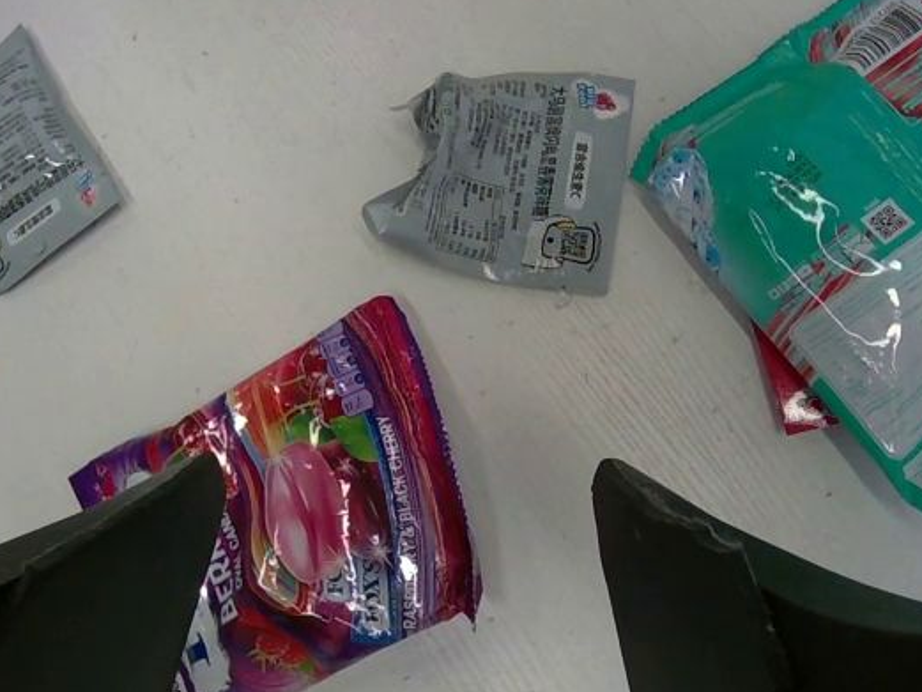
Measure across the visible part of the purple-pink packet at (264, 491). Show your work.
Actual size ≈ 11.6 cm
Opposite edges: (216, 399), (353, 663)
Size in pixels = √((353 − 216)² + (663 − 399)²) = 297 px
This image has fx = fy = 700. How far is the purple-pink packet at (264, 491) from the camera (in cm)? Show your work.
Depth = focal length × actual size ÷ size in pixels = 700 × 11.6 ÷ 297 = 27.3 cm
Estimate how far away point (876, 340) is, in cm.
23.5
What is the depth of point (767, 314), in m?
0.249
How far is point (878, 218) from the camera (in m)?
0.235
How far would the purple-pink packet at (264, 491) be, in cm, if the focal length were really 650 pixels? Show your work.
Depth = focal length × actual size ÷ size in pixels = 650 × 11.6 ÷ 297 = 25.4 cm
